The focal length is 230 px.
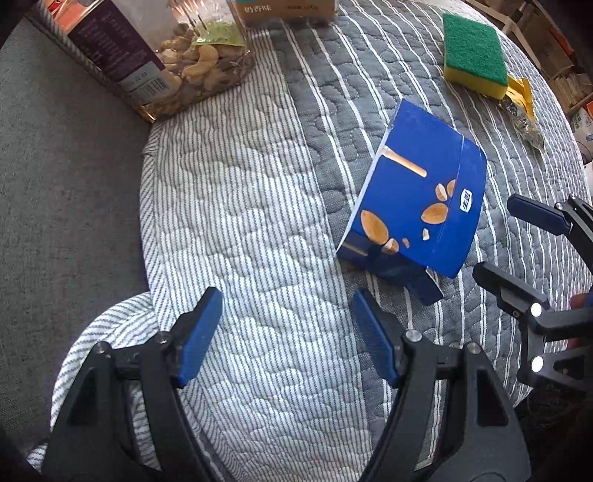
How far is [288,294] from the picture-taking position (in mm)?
132

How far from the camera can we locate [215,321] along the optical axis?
110mm

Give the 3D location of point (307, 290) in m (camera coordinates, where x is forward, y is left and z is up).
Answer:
(0.131, -0.012, -0.032)

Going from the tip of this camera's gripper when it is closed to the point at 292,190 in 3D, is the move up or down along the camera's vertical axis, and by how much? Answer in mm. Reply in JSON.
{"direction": "up", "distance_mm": 62}

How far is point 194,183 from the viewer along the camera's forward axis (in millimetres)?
143

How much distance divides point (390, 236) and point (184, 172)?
13.3 cm

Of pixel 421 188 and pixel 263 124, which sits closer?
pixel 421 188

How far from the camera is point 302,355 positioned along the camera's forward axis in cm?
12.7

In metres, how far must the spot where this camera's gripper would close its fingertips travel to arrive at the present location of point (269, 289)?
0.011

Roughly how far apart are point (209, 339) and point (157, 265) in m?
0.060

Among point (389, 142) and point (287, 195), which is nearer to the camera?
point (389, 142)

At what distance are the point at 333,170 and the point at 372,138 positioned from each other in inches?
1.50

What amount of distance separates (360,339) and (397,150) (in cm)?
10.9

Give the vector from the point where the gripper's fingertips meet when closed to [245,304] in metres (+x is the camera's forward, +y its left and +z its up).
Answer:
(0.002, 0.025, -0.007)

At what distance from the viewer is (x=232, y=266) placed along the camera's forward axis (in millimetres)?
136

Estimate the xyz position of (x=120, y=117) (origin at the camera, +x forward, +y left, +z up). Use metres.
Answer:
(0.108, 0.112, 0.079)

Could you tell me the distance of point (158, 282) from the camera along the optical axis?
12.3 centimetres

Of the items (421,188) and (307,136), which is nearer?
(421,188)

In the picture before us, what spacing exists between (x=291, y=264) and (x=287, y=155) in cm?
6.7

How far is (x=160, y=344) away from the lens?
0.233 ft

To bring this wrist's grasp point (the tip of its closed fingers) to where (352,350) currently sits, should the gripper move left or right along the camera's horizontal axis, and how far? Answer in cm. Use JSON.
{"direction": "right", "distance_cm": 4.1}

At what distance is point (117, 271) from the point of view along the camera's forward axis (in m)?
0.100

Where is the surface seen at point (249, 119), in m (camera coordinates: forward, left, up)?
(0.141, 0.026, 0.079)

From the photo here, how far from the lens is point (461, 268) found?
123 mm

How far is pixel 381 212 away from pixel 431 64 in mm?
180
